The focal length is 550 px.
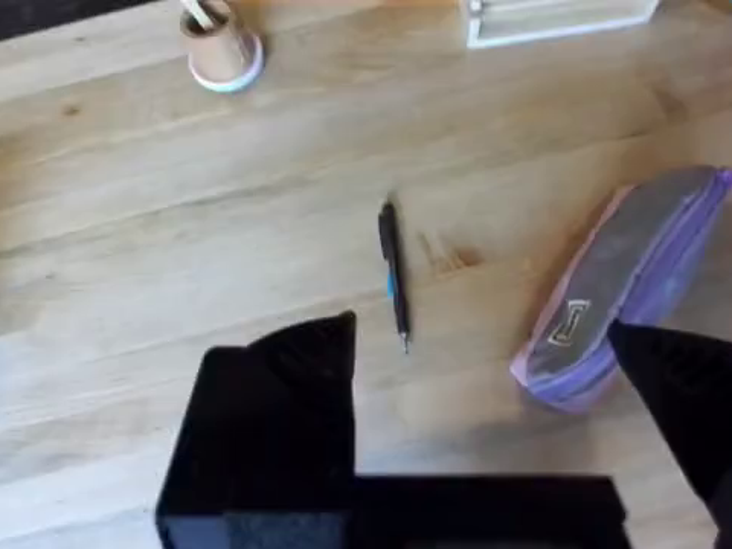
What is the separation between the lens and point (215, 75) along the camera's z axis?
1.852 ft

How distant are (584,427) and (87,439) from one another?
0.43m

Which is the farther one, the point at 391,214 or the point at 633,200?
the point at 391,214

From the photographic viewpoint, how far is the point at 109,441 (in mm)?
493

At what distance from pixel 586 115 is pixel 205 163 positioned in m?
0.37

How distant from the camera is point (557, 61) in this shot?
21.23 inches

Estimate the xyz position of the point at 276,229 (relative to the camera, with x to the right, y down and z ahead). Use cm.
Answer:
(-8.4, -4.2, 52.4)

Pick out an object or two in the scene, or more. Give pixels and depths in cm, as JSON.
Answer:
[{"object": "purple bag", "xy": [632, 282], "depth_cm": 39.5}]

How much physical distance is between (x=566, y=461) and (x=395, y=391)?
14.9 centimetres

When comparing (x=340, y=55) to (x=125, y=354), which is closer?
(x=125, y=354)

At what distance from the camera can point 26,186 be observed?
0.56 meters

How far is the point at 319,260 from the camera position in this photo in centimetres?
51.2

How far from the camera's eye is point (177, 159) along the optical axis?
553mm

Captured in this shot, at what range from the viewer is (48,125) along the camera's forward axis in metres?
0.58

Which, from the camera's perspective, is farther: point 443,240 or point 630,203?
point 443,240

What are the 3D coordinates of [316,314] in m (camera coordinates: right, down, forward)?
(-0.045, 0.037, 0.501)

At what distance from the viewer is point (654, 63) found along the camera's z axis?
0.53 metres

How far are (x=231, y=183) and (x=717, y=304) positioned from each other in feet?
1.46
